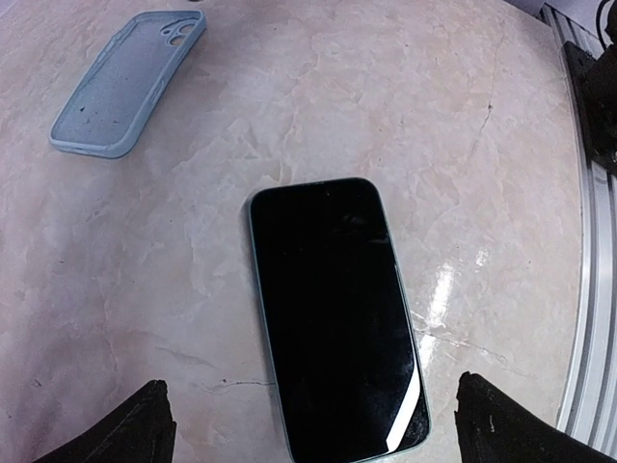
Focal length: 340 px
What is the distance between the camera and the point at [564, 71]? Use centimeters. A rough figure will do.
about 28 cm
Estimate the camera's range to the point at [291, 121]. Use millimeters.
about 209 mm
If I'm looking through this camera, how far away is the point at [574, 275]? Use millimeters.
about 187 mm
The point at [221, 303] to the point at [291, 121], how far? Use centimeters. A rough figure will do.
about 12 cm
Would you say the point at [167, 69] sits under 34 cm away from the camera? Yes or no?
yes
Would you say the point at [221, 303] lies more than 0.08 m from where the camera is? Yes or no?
yes
